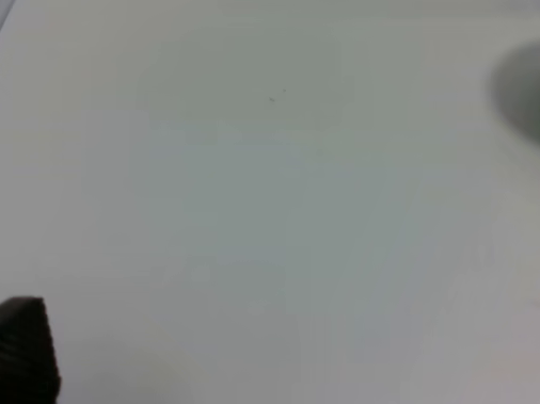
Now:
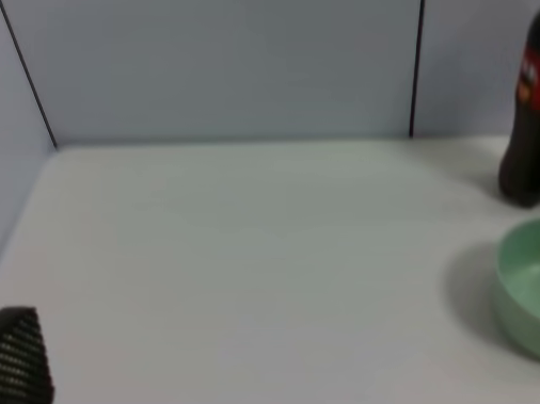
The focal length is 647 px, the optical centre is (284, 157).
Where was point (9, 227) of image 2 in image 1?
[2, 20]
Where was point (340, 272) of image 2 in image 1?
[375, 73]
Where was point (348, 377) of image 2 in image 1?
[381, 180]
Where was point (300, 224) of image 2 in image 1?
[330, 22]
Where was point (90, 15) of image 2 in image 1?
out of view
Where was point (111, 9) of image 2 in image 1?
out of view
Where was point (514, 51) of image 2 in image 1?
out of view
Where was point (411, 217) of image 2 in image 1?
[459, 15]
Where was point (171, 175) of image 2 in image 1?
out of view
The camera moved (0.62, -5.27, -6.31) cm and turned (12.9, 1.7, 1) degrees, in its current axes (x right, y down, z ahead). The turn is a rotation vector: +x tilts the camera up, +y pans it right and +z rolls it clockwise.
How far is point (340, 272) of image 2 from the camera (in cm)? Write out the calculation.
Match in image 1: (375, 73)
Lens distortion: small
With the camera's turn undone = (375, 73) rotated by (-12.9, -1.7, -1) degrees = (355, 218)
Parallax in y = 218 - 272 = -54 px
Pixels from centre = 218 - 157 = 61 px
Depth = (focal length × move down - pixels from centre × move ahead) / parallax = (647 × (-5.27) - 61 × (-6.31)) / (-54) = (-3409.69 - (-384.91)) / (-54) = -3024.78 / (-54) = 56.0 cm
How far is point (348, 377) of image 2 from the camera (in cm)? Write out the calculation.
Match in image 1: (381, 180)
Lens distortion: small
With the camera's turn undone = (381, 180) rotated by (-12.9, -1.7, -1) degrees = (366, 328)
Parallax in y = 328 - 377 = -49 px
Pixels from centre = 328 - 157 = 171 px
Depth = (focal length × move down - pixels from centre × move ahead) / parallax = (647 × (-5.27) - 171 × (-6.31)) / (-49) = (-3409.69 - (-1079.01)) / (-49) = -2330.68 / (-49) = 47.6 cm
